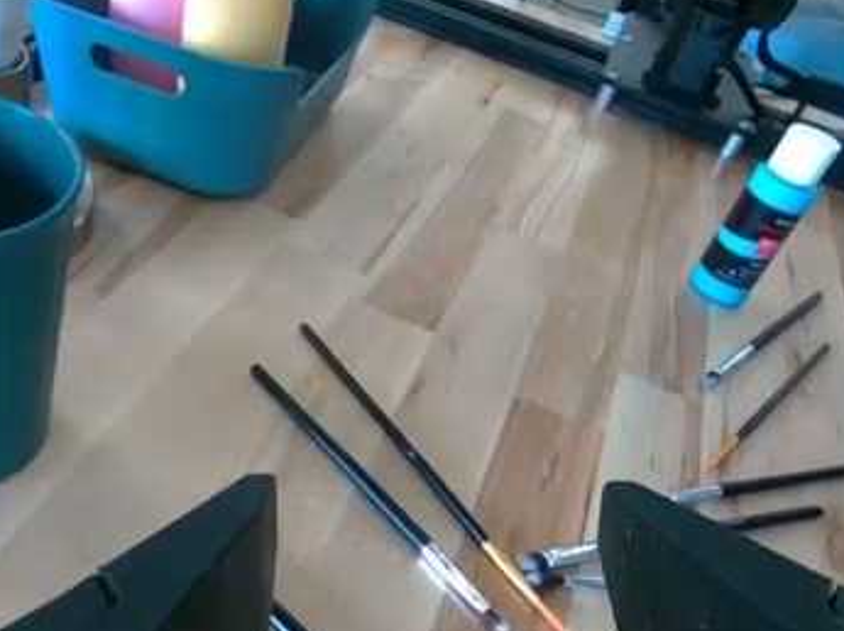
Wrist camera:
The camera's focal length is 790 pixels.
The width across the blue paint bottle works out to 0.03 m.
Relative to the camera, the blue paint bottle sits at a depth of 0.41 m.
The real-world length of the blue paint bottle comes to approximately 0.10 m.
